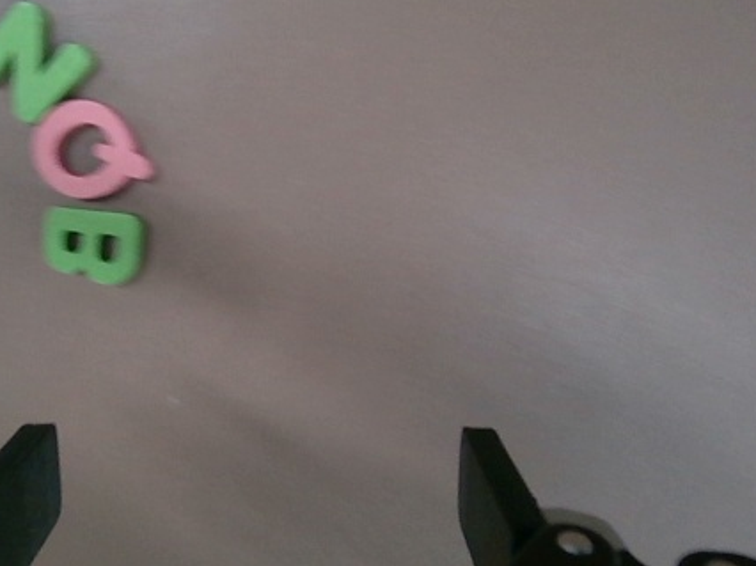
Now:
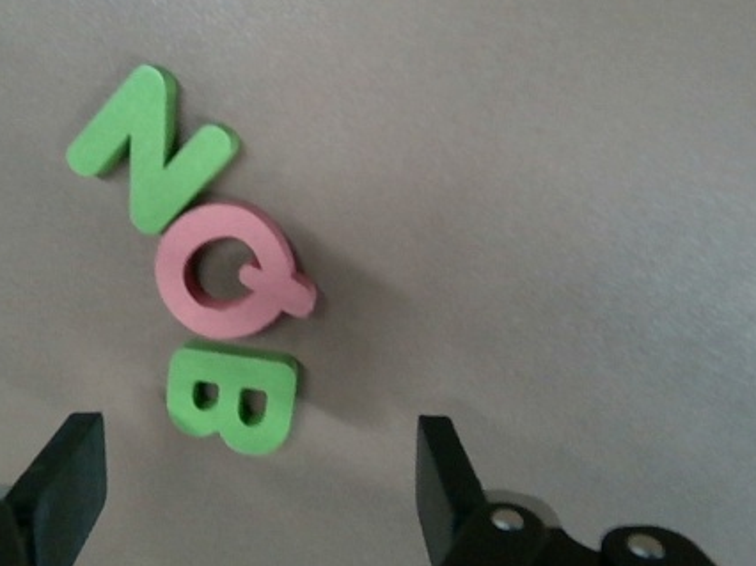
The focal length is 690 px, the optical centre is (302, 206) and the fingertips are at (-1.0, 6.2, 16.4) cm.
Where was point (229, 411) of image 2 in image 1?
[92, 252]
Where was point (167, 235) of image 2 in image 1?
[41, 122]
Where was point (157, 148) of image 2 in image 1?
[32, 61]
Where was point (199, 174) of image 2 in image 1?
[65, 79]
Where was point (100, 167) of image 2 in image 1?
out of view
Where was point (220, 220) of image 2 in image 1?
[81, 112]
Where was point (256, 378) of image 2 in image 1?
[111, 227]
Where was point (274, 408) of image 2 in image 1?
[126, 249]
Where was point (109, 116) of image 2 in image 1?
out of view
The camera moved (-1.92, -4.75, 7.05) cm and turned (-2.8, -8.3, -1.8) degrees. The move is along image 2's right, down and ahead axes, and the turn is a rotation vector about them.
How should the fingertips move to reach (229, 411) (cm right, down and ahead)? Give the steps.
Match in image 1: (92, 252)
Lens distortion: small
Without the rotation = (92, 252) rotated by (2.8, 8.3, 1.8) degrees = (197, 212)
Shift in y = 212 - 411 = -199 px
Pixels from centre = 212 - 206 = 6 px
Depth = (focal length · move down - pixels from centre · move ahead) / shift = (690 · (-4.75) - 6 · 7.05) / (-199) = (-3277.5 - 42.3) / (-199) = -3319.8 / (-199) = 16.7 cm
Right of the camera = (x - centre x) · depth / focal length = (229 - 302) · 16.7 / 690 = -1.8 cm
Down from the camera = (y - centre y) · depth / focal length = (411 - 206) · 16.7 / 690 = 5.0 cm
From the fingertips = (right, down, depth) - fingertips = (-1.8, 5.0, 16.7) - (-1.0, 6.2, 16.4) = (-0.8, -1.2, 0.3) cm
Between the fingers? maybe
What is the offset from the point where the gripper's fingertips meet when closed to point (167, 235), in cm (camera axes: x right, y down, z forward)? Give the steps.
Match in image 1: (41, 122)
Lens distortion: small
Without the rotation = (41, 122) rotated by (2.8, 8.3, 1.8) degrees = (152, 85)
Shift in y = 85 - 235 = -150 px
Pixels from centre = 85 - 206 = -121 px
Depth = (focal length · move down - pixels from centre · move ahead) / shift = (690 · (-4.75) - (-121) · 7.05) / (-150) = (-3277.5 - (-853.05)) / (-150) = -2424.45 / (-150) = 16.2 cm
Right of the camera = (x - centre x) · depth / focal length = (167 - 302) · 16.2 / 690 = -3.2 cm
Down from the camera = (y - centre y) · depth / focal length = (235 - 206) · 16.2 / 690 = 0.7 cm
From the fingertips = (right, down, depth) - fingertips = (-3.2, 0.7, 16.2) - (-1.0, 6.2, 16.4) = (-2.2, -5.5, -0.2) cm
Between the fingers? no
